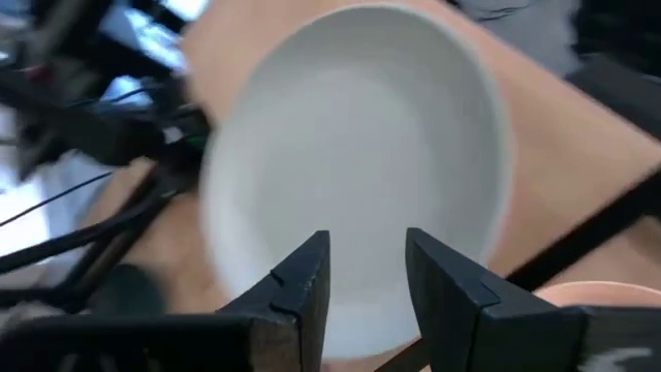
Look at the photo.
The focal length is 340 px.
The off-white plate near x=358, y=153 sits 0.22 m from the camera.
